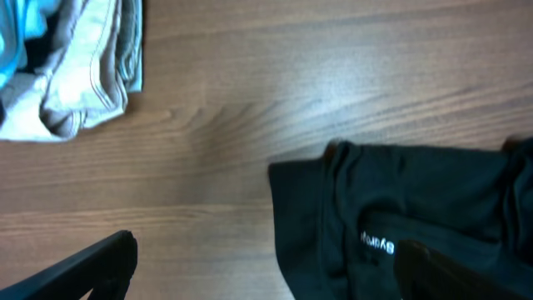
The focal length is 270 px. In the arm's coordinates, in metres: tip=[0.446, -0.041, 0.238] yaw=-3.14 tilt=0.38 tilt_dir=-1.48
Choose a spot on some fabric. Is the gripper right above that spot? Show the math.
Fabric: at (372, 196)
Going straight down, the gripper lands at: (273, 162)
Error right in the picture ~ 0.109 m
Error up in the picture ~ -0.030 m
Picture right, in the arm's axes = (cos(yaw), sin(yaw)) = (cos(-3.14), sin(-3.14)) = (-1.000, -0.002)
Picture up, in the arm's axes = (-sin(yaw), cos(yaw)) = (0.002, -1.000)
Move = error right * picture right + error up * picture up = 0.109 * (-1.000, -0.002) + (-0.030) * (0.002, -1.000) = (-0.109, 0.030) m
New position = tip + move = (0.446, -0.041) + (-0.109, 0.030) = (0.337, -0.011) m
Distance to move = sqrt((-0.109)**2 + 0.030**2) = 0.113 m
Lined up (within 0.02 m)? 0.113 >= 0.02, so no
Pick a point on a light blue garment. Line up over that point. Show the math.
Light blue garment: at (25, 13)
Going straight down, the gripper lands at: (273, 162)
Error right in the picture ~ -0.184 m
Error up in the picture ~ 0.123 m
Picture right, in the arm's axes = (cos(yaw), sin(yaw)) = (cos(-3.14), sin(-3.14)) = (-1.000, -0.002)
Picture up, in the arm's axes = (-sin(yaw), cos(yaw)) = (0.002, -1.000)
Move = error right * picture right + error up * picture up = -0.184 * (-1.000, -0.002) + 0.123 * (0.002, -1.000) = (0.184, -0.123) m
New position = tip + move = (0.446, -0.041) + (0.184, -0.123) = (0.630, -0.164) m
Distance to move = sqrt(0.184**2 + (-0.123)**2) = 0.221 m
Lined up already (within 0.02 m)? 0.221 >= 0.02, so no
